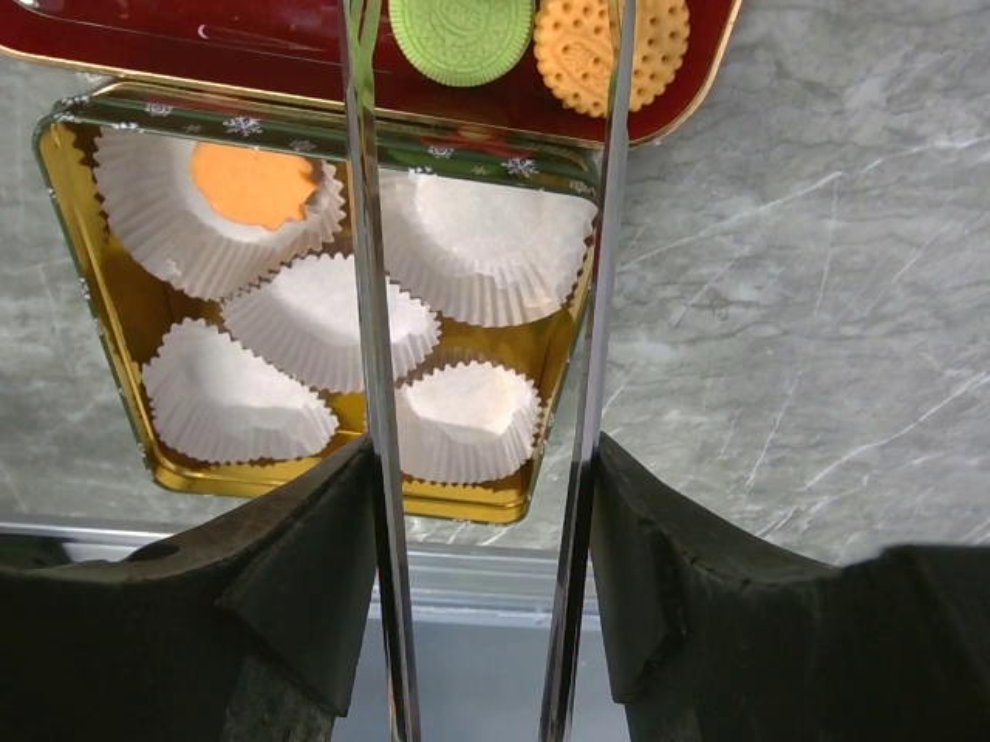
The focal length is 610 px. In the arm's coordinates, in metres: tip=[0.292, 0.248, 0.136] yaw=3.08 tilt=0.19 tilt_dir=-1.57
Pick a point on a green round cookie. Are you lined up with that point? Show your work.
Green round cookie: pixel (460, 34)
Spot straight below the gripper: (499, 229)
Gap right in the picture ≈ -0.010 m
Gap up in the picture ≈ 0.069 m
Picture right, in the arm's axes = (cos(yaw), sin(yaw)) = (cos(3.08), sin(3.08)) = (-0.998, 0.062)
Picture up, in the arm's axes = (-sin(yaw), cos(yaw)) = (-0.062, -0.998)
Move = gap right × picture right + gap up × picture up = -0.010 × (-0.998, 0.062) + 0.069 × (-0.062, -0.998) = (0.006, -0.069) m
New position = tip + move = (0.292, 0.248) + (0.006, -0.069) = (0.298, 0.179) m
Length of the move = √(0.006² + (-0.069)²) = 0.069 m
Lined up (within 0.02 m)? 0.069 ≥ 0.02, so no
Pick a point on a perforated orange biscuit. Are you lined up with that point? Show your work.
Perforated orange biscuit: pixel (658, 47)
Spot straight below the gripper: (499, 229)
Gap right in the picture ≈ 0.051 m
Gap up in the picture ≈ 0.066 m
Picture right, in the arm's axes = (cos(yaw), sin(yaw)) = (cos(3.08), sin(3.08)) = (-0.998, 0.062)
Picture up, in the arm's axes = (-sin(yaw), cos(yaw)) = (-0.062, -0.998)
Move = gap right × picture right + gap up × picture up = 0.051 × (-0.998, 0.062) + 0.066 × (-0.062, -0.998) = (-0.055, -0.063) m
New position = tip + move = (0.292, 0.248) + (-0.055, -0.063) = (0.237, 0.185) m
Length of the move = √((-0.055)² + (-0.063)²) = 0.084 m
Lined up (within 0.02 m)? 0.084 ≥ 0.02, so no
